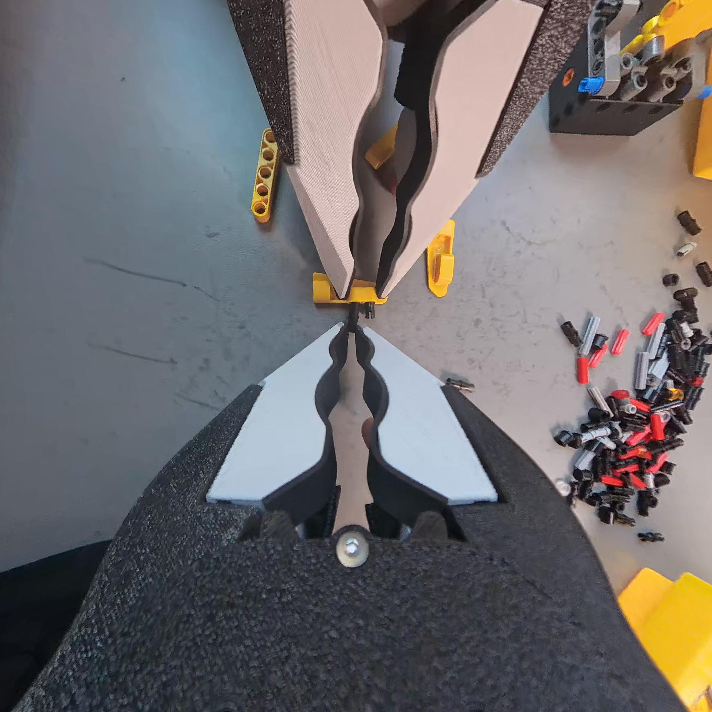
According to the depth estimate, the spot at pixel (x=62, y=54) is 12.6 centimetres from the camera.
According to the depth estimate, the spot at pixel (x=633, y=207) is 18.1 centimetres from the camera.
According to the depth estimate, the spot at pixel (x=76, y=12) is 12.6 centimetres from the camera.
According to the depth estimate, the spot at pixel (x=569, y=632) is 4.3 centimetres from the camera.
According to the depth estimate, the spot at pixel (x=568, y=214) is 17.4 centimetres from the camera.
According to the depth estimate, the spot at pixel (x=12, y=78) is 12.3 centimetres from the camera.
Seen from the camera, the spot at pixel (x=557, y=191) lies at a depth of 17.2 centimetres.
